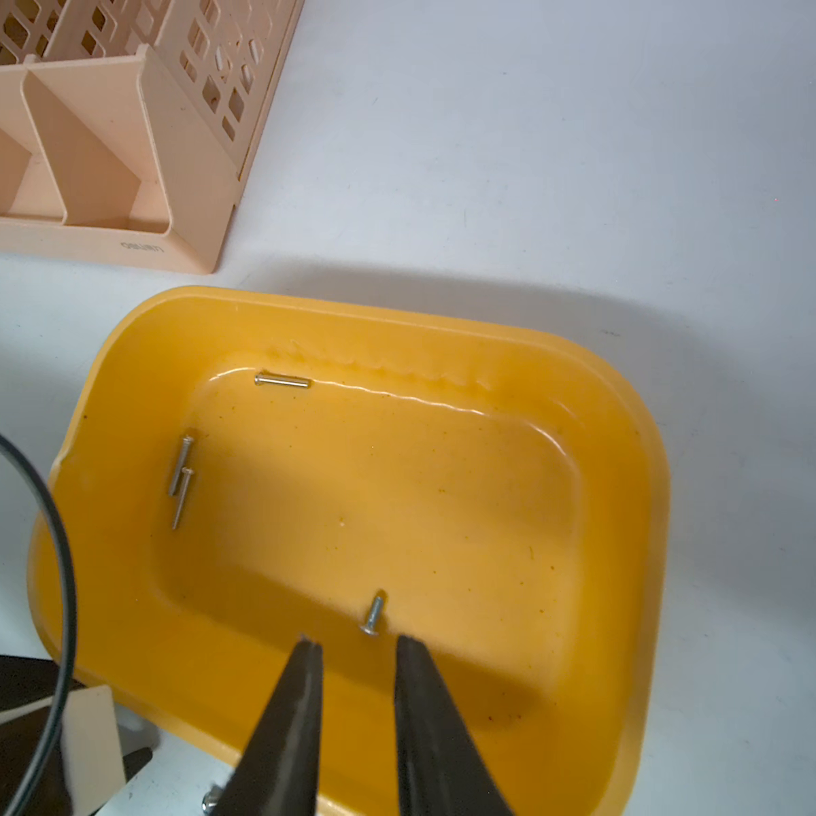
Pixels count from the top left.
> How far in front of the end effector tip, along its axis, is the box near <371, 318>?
roughly 119 millimetres
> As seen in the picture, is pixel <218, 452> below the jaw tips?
nope
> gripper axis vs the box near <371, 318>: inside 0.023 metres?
nope
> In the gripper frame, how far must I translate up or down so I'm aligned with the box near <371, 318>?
up by 34 millimetres
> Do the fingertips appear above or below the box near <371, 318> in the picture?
below
